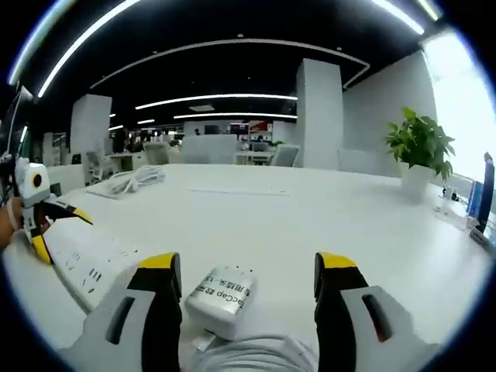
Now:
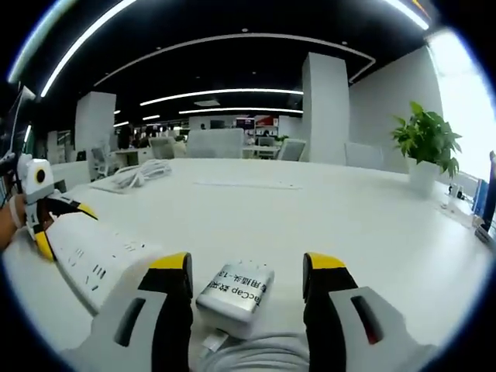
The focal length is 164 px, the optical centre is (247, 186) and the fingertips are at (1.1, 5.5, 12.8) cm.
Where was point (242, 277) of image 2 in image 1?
[227, 281]
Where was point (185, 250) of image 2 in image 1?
[174, 251]
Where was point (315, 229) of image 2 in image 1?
[305, 235]
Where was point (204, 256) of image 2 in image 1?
[194, 261]
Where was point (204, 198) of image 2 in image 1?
[196, 205]
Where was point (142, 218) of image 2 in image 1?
[135, 224]
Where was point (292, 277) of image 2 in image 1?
[276, 283]
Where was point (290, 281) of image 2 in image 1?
[273, 287]
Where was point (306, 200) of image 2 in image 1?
[297, 206]
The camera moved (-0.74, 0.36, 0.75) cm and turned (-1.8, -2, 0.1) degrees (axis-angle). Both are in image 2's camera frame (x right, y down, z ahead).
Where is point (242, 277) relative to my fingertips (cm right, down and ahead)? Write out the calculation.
In image 1: (227, 281)
Lens distortion: too large to triangulate
Depth by eye ≈ 9.1 cm
Right of the camera ≈ -0.4 cm
Down from the camera ≈ 5.6 cm
From the fingertips = (right, down, depth) - fingertips = (-0.4, 5.6, 9.1) - (1.1, 5.5, 12.8) = (-1.5, 0.1, -3.7) cm
Between the fingers? maybe
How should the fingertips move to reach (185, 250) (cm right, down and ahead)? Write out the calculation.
In image 1: (174, 251)
Lens distortion: too large to triangulate
Depth by eye ≈ 17.3 cm
Right of the camera ≈ -7.3 cm
Down from the camera ≈ 7.6 cm
From the fingertips = (right, down, depth) - fingertips = (-7.3, 7.6, 17.3) - (1.1, 5.5, 12.8) = (-8.4, 2.1, 4.5) cm
Between the fingers? no
